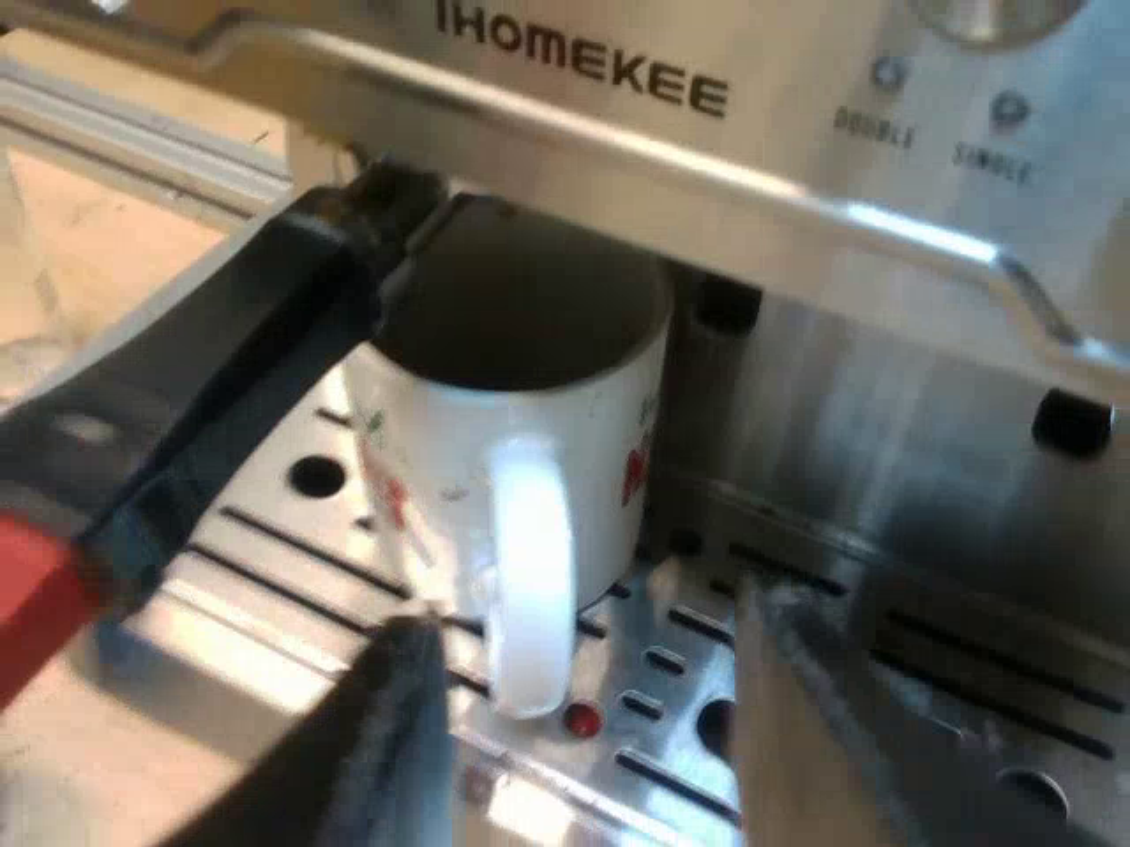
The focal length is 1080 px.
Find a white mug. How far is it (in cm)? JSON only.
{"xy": [504, 396], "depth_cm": 24.8}
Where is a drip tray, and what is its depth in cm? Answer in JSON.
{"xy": [260, 613], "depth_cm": 32.6}
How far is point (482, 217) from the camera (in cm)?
30.3
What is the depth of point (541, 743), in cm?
29.9
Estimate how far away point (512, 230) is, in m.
0.307
